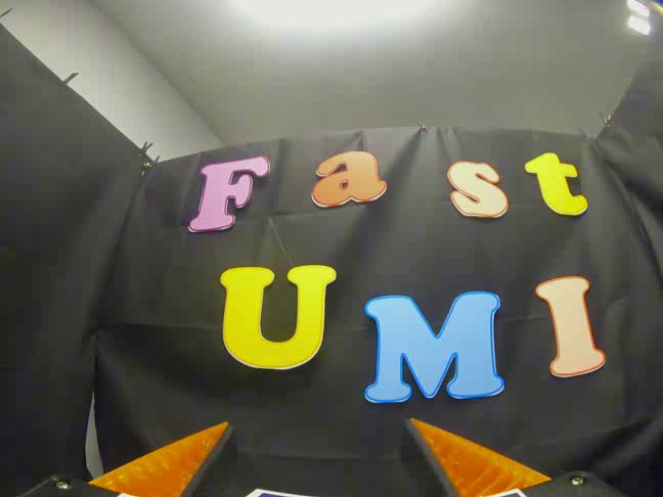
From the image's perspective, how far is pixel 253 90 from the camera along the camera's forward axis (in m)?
2.164

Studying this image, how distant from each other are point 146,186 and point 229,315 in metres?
0.763

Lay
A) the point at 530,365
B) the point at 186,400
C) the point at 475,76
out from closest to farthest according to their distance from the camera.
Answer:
the point at 530,365
the point at 186,400
the point at 475,76

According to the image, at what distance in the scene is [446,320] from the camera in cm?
78.9

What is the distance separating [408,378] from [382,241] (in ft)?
1.403

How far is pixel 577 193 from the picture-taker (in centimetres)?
88.6

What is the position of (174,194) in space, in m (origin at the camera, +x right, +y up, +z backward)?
(-0.596, 0.255, -1.182)

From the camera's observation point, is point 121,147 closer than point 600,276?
No

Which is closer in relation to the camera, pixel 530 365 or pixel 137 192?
pixel 530 365

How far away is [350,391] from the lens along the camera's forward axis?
2.447 ft

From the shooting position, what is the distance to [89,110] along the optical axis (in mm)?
919

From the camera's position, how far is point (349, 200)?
101.7 centimetres

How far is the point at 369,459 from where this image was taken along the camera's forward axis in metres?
0.650

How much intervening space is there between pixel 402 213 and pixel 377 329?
39.4 cm

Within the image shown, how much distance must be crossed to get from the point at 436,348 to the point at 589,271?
53.5 cm

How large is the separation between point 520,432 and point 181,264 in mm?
1134

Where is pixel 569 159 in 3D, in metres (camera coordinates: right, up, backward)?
(0.861, 0.415, -0.961)

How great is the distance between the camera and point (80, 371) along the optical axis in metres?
0.791

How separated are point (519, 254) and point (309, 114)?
2002 mm

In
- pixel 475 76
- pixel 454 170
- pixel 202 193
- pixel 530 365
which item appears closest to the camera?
pixel 530 365

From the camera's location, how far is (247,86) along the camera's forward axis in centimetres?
213.1

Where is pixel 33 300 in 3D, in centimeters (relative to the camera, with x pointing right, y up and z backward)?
(-86.8, -12.8, -67.9)
